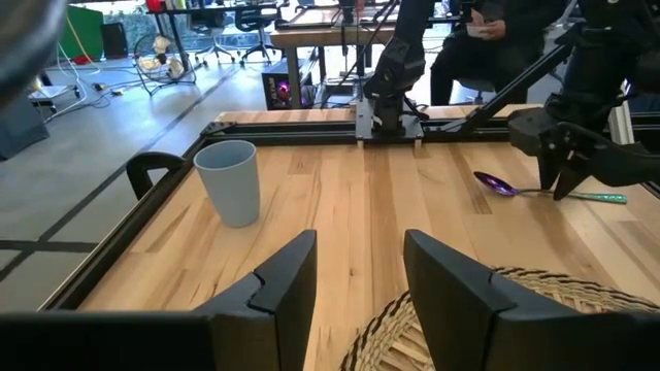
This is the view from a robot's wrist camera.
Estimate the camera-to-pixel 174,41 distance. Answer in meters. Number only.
4.11

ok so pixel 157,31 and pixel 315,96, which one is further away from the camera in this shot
pixel 157,31

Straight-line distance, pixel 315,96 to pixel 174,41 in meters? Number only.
2.52

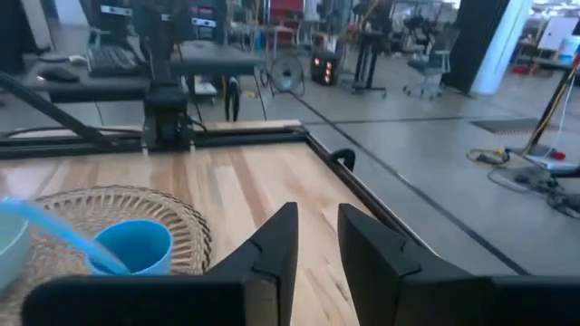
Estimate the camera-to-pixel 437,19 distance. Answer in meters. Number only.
5.57

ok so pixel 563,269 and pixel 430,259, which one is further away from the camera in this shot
pixel 563,269

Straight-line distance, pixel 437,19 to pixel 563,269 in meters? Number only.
5.17

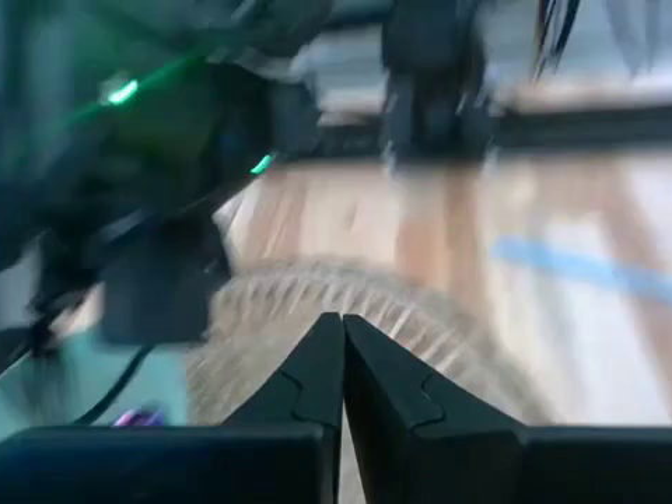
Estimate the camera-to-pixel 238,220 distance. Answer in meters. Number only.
0.49

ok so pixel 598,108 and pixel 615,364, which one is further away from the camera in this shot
pixel 598,108

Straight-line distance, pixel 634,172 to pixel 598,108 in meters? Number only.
0.11

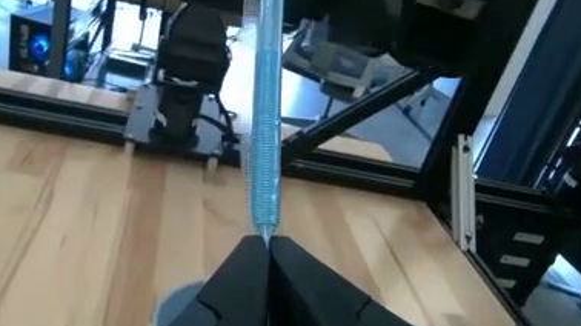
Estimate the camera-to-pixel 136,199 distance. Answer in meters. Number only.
0.54

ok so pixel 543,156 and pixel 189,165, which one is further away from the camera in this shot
pixel 543,156

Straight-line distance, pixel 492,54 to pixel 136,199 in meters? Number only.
0.47

